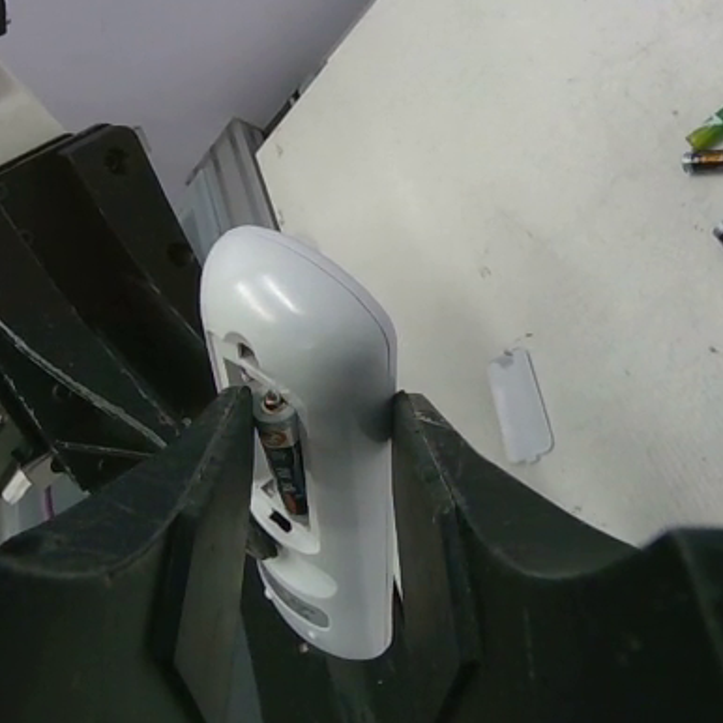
Determine the distance from the table at x=585, y=150 to the small white cover at x=521, y=405.
14.4 centimetres
From end to end, how long is the small white cover?
6.2 centimetres
what depth is the table at
40.4 centimetres
Planning a pinch grasp on the small white cover: how wide is it?
2.6 centimetres
